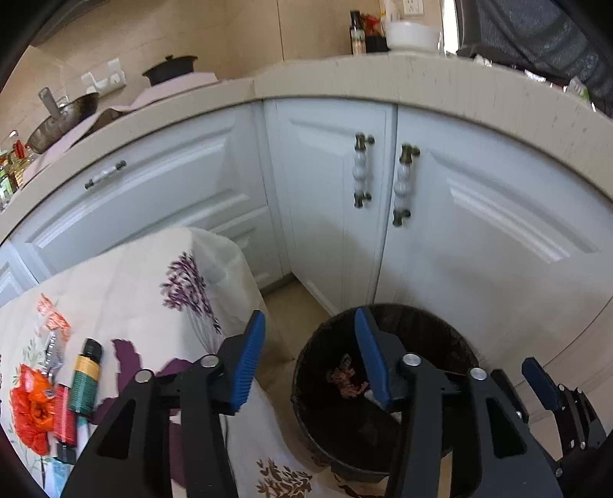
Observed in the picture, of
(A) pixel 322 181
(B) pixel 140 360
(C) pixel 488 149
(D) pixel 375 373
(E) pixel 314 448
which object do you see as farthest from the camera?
(A) pixel 322 181

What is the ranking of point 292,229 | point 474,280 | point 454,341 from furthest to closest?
point 292,229 > point 454,341 > point 474,280

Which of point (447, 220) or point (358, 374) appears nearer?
point (447, 220)

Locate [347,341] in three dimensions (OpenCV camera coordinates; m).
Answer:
(0.067, 0.150, 0.393)

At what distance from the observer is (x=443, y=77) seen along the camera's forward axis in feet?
0.481

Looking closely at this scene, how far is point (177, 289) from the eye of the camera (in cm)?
18.9

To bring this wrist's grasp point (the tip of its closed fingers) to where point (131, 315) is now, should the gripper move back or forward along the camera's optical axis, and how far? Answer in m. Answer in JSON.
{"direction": "forward", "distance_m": 0.036}

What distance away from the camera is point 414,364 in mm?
70

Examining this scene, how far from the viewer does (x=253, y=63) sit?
24.51 inches

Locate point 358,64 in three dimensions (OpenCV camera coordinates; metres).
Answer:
(0.060, -0.241, 0.215)

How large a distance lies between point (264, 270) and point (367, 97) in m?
0.685

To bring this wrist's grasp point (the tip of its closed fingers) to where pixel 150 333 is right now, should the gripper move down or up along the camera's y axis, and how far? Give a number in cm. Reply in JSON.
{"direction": "down", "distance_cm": 2.8}

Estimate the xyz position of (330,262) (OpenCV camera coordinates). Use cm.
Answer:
(5.1, 1.4, 59.2)

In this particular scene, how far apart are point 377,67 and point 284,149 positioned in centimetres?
35.8

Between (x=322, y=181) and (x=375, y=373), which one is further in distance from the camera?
(x=322, y=181)

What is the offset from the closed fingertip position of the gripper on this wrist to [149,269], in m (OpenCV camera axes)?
(-0.174, -0.022, 0.083)

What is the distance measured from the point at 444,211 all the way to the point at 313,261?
0.460 meters

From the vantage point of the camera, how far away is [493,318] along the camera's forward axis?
0.243m

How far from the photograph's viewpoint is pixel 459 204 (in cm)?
23.6

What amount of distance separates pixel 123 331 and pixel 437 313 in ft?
1.383

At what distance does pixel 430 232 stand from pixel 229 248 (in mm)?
321

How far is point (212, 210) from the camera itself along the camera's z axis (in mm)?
597

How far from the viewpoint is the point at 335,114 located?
0.331 m

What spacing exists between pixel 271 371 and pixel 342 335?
34.2 centimetres

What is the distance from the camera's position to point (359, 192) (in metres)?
0.342

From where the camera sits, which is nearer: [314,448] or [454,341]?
[314,448]

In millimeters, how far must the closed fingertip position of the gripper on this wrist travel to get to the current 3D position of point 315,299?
747
